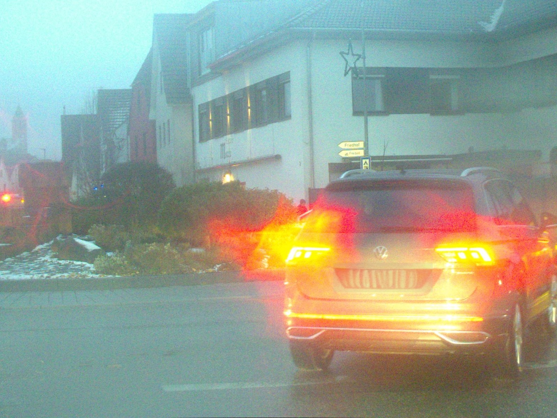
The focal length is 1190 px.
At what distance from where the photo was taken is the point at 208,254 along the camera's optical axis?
19.0 meters

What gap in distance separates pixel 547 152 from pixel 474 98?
3.81 metres

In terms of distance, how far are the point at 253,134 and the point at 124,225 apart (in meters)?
27.7

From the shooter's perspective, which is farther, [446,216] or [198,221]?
[198,221]

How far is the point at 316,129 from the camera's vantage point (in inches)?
1658

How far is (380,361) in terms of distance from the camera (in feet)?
27.9

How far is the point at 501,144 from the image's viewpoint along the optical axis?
4432cm

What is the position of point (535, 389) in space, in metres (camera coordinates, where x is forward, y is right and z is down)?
(9.06, 1.94, 1.35)

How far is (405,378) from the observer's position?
27.7 feet

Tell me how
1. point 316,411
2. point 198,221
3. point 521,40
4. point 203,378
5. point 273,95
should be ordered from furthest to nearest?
point 273,95
point 521,40
point 198,221
point 203,378
point 316,411

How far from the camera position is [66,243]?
19.7m

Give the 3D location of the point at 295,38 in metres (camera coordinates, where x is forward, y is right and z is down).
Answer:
(42.42, 0.59, -6.02)

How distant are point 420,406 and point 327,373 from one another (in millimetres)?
743

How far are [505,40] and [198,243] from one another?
2479 cm

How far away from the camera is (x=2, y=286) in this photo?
16.7 meters

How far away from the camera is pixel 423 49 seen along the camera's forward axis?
43.4 meters

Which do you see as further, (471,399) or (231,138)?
(231,138)

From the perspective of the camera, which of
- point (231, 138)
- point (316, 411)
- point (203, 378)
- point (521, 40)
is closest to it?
point (316, 411)

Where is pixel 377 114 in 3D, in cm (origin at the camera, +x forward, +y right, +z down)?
(4289, 357, -338)

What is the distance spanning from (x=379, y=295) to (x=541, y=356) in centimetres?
285

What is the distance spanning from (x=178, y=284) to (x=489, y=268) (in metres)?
9.27

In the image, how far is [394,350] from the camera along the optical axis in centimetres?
849

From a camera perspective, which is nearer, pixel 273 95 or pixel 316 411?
pixel 316 411
